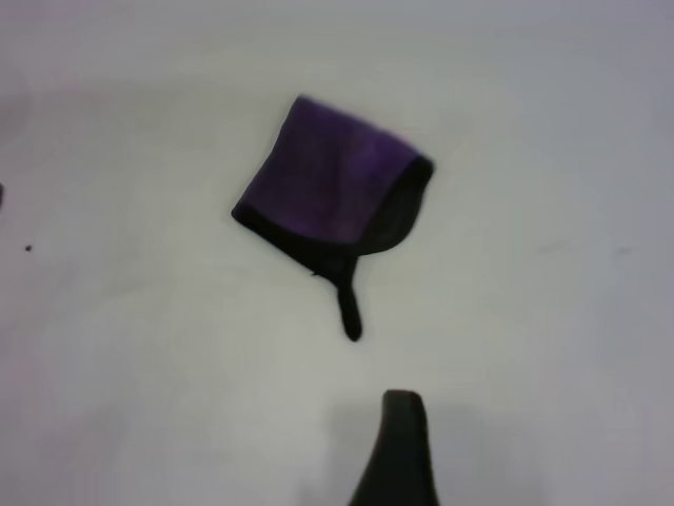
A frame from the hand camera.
(1) From where this photo was taken, how far away is point column 182, row 266? Reply in plain English.
Solution: Approximately 46.0 centimetres.
(2) Determine the distance from point column 79, row 431 to point column 182, row 266. Reply in plain English.
Solution: 12.8 centimetres
(3) depth of point column 79, row 431
Reply in plain English.
Solution: Depth: 42.7 centimetres.
(4) Distance of point column 182, row 318 from the lens? Reply in plain English.
Solution: I'd say 45.0 centimetres.
(5) Length of the straight line joining point column 228, row 75 and the rag seen at column 328, row 190? Reply in plain English.
Solution: My estimate is 12.8 centimetres.
(6) How far is point column 182, row 318 located from point column 408, row 317? Reply in plain English.
Solution: Just about 15.9 centimetres.
(7) Between point column 647, row 79 and point column 182, row 290, which is nearer the lens? Reply in plain English.
Solution: Point column 182, row 290 sits closer.
(8) Tell me the distance from the viewpoint to the rag seen at column 328, row 190. Reply in plain English.
Solution: The depth is 47.1 centimetres.
